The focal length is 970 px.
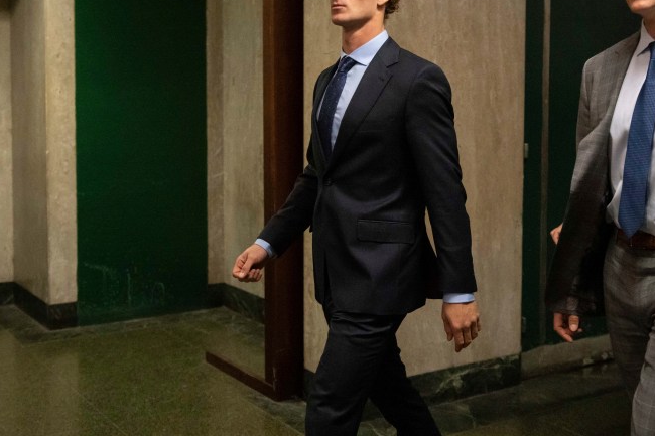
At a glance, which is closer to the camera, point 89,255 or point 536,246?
point 536,246

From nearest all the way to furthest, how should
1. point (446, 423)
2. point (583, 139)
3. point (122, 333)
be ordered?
1. point (583, 139)
2. point (446, 423)
3. point (122, 333)

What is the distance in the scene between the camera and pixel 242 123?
603 cm

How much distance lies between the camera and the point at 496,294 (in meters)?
4.51

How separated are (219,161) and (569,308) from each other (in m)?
3.97

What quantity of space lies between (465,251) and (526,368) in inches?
90.9

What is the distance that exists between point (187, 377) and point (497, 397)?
4.99 feet

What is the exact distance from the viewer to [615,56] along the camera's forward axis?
8.19ft

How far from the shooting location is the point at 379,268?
261cm

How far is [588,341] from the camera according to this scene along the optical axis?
499cm

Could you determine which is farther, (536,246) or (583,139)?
(536,246)

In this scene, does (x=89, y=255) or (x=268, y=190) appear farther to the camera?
(x=89, y=255)

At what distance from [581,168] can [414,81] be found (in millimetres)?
506

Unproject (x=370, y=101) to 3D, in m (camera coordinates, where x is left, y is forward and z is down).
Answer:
(-0.12, 2.61, -0.32)

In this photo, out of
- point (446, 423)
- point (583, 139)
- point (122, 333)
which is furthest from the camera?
point (122, 333)

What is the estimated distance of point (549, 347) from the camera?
15.9ft

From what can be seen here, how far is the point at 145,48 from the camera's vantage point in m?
5.89

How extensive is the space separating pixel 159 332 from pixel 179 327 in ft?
0.53

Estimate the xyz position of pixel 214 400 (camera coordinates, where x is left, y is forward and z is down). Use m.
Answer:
(0.52, 4.48, 0.83)

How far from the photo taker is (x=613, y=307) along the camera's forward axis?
2444mm

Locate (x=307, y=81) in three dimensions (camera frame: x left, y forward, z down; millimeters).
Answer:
(85, 4204, -593)

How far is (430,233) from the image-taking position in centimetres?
423

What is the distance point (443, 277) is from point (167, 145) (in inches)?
146
